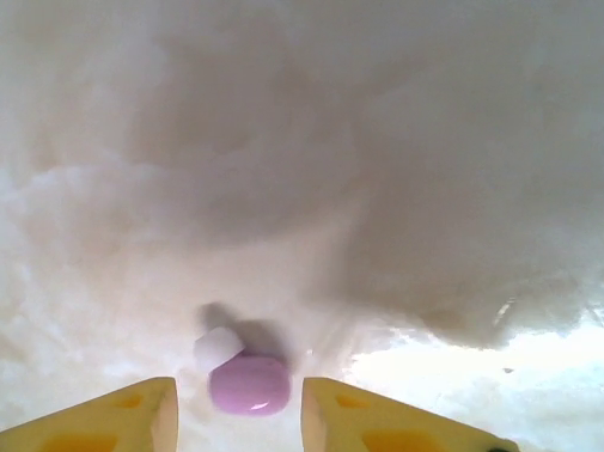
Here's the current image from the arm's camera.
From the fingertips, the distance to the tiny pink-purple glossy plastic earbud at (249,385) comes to 0.8 inches.
